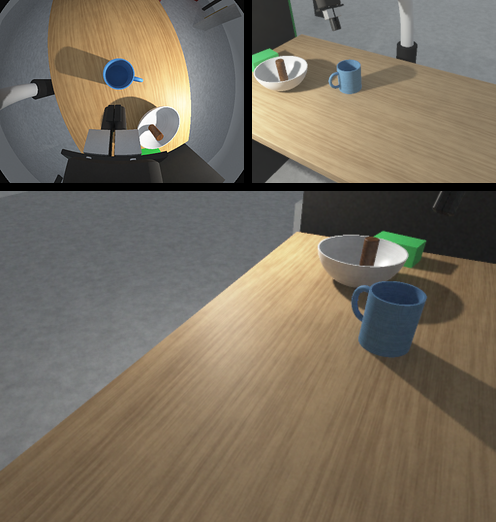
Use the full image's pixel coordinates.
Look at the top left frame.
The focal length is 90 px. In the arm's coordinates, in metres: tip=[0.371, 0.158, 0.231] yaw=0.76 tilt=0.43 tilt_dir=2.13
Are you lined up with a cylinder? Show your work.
Cylinder: pixel (155, 132)
Spot straight below the gripper: (114, 93)
Offset right in the image ≈ 0.136 m
Offset up in the image ≈ -0.137 m
Image right, in the arm's axes = (cos(yaw), sin(yaw)) = (cos(0.76), sin(0.76)) = (0.725, 0.689)
Image up, in the arm's axes = (-sin(yaw), cos(yaw)) = (-0.689, 0.725)
Move = offset right × image right + offset up × image up = 0.136 × (0.725, 0.689) + (-0.137) × (-0.689, 0.725) = (0.193, -0.006) m
Goal = tip + move = (0.371, 0.158) + (0.193, -0.006) = (0.564, 0.152) m
Length of the move = √(0.193² + (-0.006)²) = 0.193 m
Lined up (within 0.02 m)? 0.193 ≥ 0.02, so no
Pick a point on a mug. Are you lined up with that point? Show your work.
Mug: pixel (119, 74)
Spot straight below the gripper: (114, 93)
Offset right in the image ≈ 0.022 m
Offset up in the image ≈ 0.065 m
Image right, in the arm's axes = (cos(yaw), sin(yaw)) = (cos(0.76), sin(0.76)) = (0.725, 0.689)
Image up, in the arm's axes = (-sin(yaw), cos(yaw)) = (-0.689, 0.725)
Move = offset right × image right + offset up × image up = 0.022 × (0.725, 0.689) + 0.065 × (-0.689, 0.725) = (-0.029, 0.062) m
Goal = tip + move = (0.371, 0.158) + (-0.029, 0.062) = (0.342, 0.220) m
Length of the move = √((-0.029)² + 0.062²) = 0.068 m
Lined up (within 0.02 m)? 0.068 ≥ 0.02, so no
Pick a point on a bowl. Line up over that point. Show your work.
Bowl: pixel (162, 122)
Spot straight below the gripper: (114, 93)
Offset right in the image ≈ 0.197 m
Offset up in the image ≈ -0.136 m
Image right, in the arm's axes = (cos(yaw), sin(yaw)) = (cos(0.76), sin(0.76)) = (0.725, 0.689)
Image up, in the arm's axes = (-sin(yaw), cos(yaw)) = (-0.689, 0.725)
Move = offset right × image right + offset up × image up = 0.197 × (0.725, 0.689) + (-0.136) × (-0.689, 0.725) = (0.237, 0.037) m
Goal = tip + move = (0.371, 0.158) + (0.237, 0.037) = (0.608, 0.195) m
Length of the move = √(0.237² + 0.037²) = 0.240 m
Lined up before the move (within 0.02 m)? 0.240 ≥ 0.02, so no
